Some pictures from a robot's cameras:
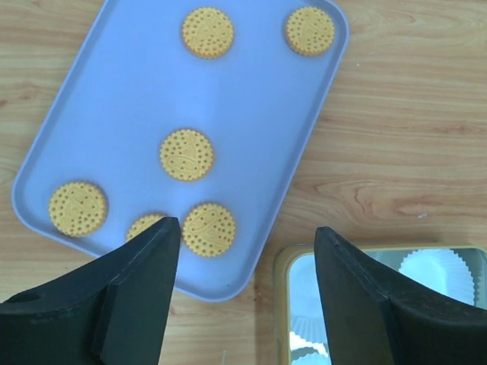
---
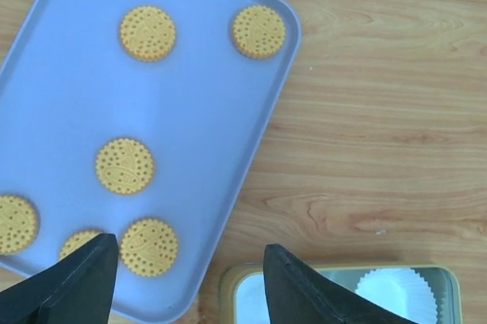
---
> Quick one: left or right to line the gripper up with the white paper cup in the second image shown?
right
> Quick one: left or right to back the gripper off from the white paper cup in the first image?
left
